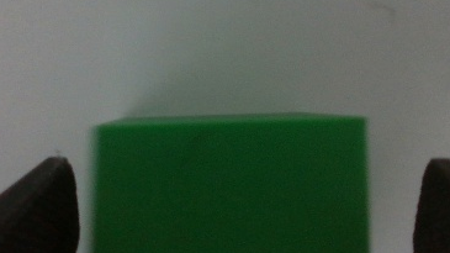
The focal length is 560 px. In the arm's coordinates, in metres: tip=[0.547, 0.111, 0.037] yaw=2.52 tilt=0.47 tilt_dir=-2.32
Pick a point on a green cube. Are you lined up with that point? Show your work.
Green cube: pixel (231, 195)
Going straight down, the gripper lands at: (247, 203)
Gap right in the image ≈ -0.004 m
Gap up in the image ≈ 0.003 m
Image right, in the arm's axes = (cos(yaw), sin(yaw)) = (cos(2.52), sin(2.52)) = (-0.813, 0.582)
Image up, in the arm's axes = (-sin(yaw), cos(yaw)) = (-0.582, -0.813)
Move = gap right * image right + gap up * image up = -0.004 * (-0.813, 0.582) + 0.003 * (-0.582, -0.813) = (0.002, -0.005) m
Goal = tip + move = (0.547, 0.111) + (0.002, -0.005) = (0.549, 0.106) m
Length of the move = sqrt(0.002^2 + (-0.005)^2) = 0.005 m
Lined up (within 0.02 m)? 0.005 < 0.02, so yes
